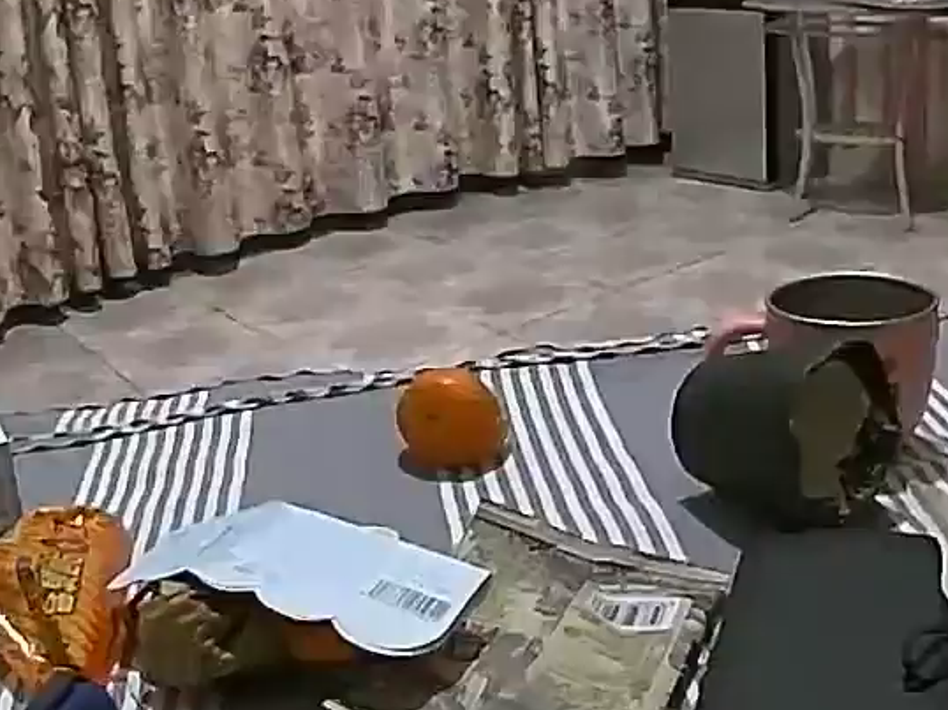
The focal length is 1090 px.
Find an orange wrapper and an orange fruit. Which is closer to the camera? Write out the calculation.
Orange wrapper: at (48, 594), depth ≈ 35.6 cm
Orange fruit: at (451, 420), depth ≈ 48.3 cm
Comparison: 35.6 < 48.3
Answer: orange wrapper
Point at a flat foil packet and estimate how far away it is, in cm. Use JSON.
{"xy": [566, 658], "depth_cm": 33.4}
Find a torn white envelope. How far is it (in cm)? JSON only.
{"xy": [316, 594], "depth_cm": 32.2}
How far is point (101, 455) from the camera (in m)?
0.519
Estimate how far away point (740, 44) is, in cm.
285.1
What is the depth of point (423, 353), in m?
1.955
